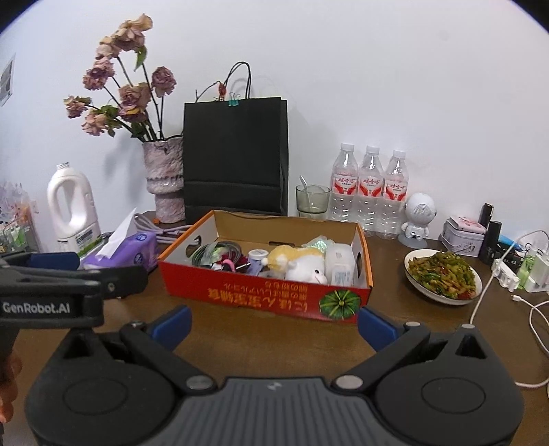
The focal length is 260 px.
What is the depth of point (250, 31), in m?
0.489
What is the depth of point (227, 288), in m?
0.373
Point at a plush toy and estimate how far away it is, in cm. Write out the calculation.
Position in the image: (307, 268)
Opposite edges: (287, 266), (324, 270)
Span in the image = sqrt((324 - 287)^2 + (270 - 266)^2) = 37 px
True span ≈ 5.7 cm
Distance = focal length * true span / span in the image = 260 * 5.7 / 37 = 40.1 cm
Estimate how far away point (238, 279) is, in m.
0.358
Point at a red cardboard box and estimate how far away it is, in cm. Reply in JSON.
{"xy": [252, 231], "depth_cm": 57.7}
